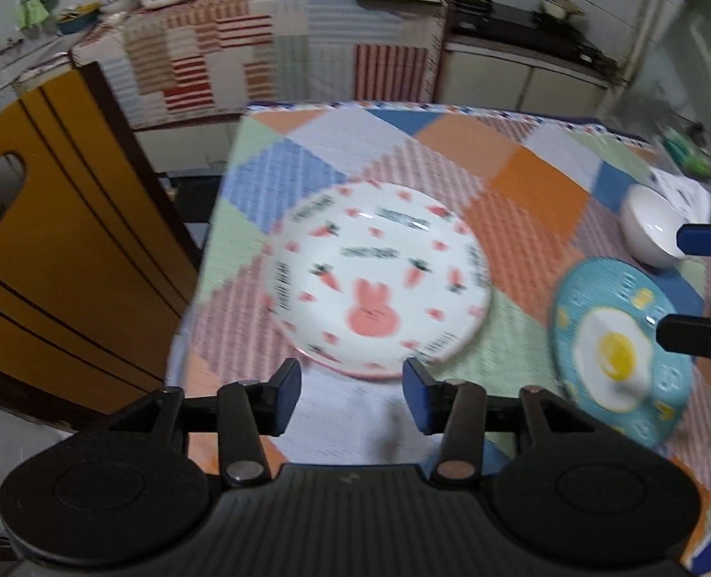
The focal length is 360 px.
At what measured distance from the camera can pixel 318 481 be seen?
57 millimetres

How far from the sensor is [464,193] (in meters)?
0.399

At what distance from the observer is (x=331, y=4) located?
85.3 cm

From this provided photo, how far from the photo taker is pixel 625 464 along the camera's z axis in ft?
0.167

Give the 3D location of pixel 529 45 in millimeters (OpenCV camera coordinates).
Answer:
(652, -898, 990)

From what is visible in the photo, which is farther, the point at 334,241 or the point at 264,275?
the point at 334,241

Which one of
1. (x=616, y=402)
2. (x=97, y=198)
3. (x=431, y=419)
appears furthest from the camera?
(x=97, y=198)

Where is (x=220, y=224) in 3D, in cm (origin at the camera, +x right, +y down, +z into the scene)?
(-14.6, -7.0, 36.7)

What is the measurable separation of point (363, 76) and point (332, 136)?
0.847 meters

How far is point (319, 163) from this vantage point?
41.6cm

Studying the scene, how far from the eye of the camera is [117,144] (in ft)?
1.228

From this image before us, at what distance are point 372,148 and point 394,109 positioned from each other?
107 mm

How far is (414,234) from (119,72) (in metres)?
1.312

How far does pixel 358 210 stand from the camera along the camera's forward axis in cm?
36.0

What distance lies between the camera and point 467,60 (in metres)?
1.036

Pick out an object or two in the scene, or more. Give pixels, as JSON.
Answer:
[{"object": "white bowl", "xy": [652, 230]}]

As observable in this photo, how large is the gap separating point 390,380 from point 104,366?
1.222ft

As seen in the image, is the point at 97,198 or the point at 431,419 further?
the point at 97,198
